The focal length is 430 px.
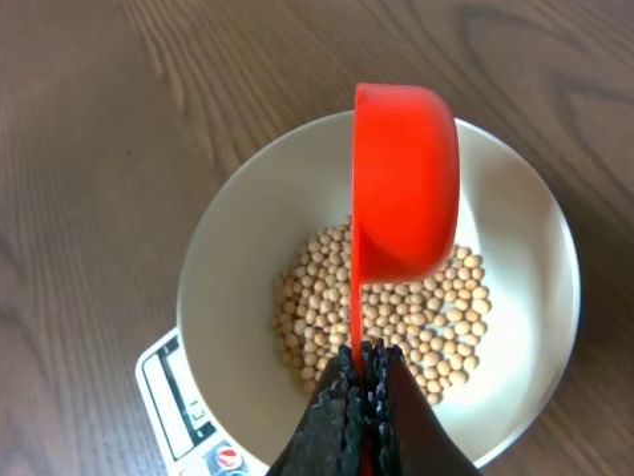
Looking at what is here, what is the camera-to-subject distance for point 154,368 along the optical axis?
0.933 ft

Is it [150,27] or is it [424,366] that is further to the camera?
[150,27]

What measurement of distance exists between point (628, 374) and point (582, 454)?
0.049 m

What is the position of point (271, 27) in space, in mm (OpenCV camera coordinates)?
(-42, -203, 418)

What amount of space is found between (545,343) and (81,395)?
0.301 m

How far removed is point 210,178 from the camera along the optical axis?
0.359 metres

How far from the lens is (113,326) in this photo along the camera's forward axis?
0.327 metres

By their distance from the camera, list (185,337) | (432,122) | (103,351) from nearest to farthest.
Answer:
(432,122)
(185,337)
(103,351)

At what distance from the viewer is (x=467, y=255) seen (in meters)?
0.225

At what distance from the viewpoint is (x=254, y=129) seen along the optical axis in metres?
0.368

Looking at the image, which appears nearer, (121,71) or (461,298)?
(461,298)

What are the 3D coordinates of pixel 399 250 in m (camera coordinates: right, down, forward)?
(0.020, 0.003, 0.105)

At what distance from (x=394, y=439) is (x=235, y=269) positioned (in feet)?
0.572

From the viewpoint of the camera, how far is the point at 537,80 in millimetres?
309

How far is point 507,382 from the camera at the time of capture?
17.3 centimetres

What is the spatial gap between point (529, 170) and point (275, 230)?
13.5 cm

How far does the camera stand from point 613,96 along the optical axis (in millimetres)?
286

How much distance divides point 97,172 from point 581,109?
40.0 cm

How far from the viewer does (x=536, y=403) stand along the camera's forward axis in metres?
0.137

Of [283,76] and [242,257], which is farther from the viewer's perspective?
[283,76]

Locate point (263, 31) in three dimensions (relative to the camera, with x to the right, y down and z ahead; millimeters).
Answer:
(-50, -200, 419)

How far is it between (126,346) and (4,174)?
0.801 ft

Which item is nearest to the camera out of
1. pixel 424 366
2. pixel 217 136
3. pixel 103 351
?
pixel 424 366
